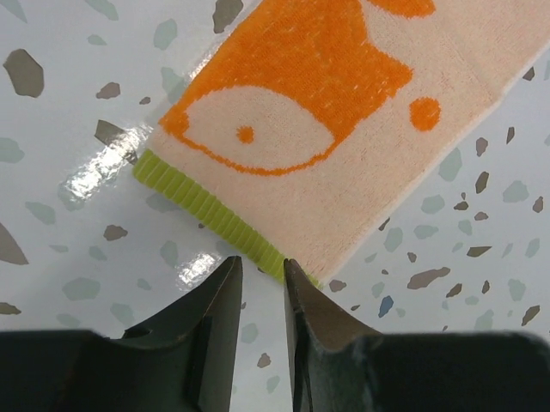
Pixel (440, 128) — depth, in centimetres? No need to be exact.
18
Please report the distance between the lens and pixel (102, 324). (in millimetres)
181
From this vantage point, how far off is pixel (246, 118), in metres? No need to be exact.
0.16
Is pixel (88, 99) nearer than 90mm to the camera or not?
Nope
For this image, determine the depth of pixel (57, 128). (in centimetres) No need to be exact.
15
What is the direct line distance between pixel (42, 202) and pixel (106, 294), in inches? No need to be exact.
2
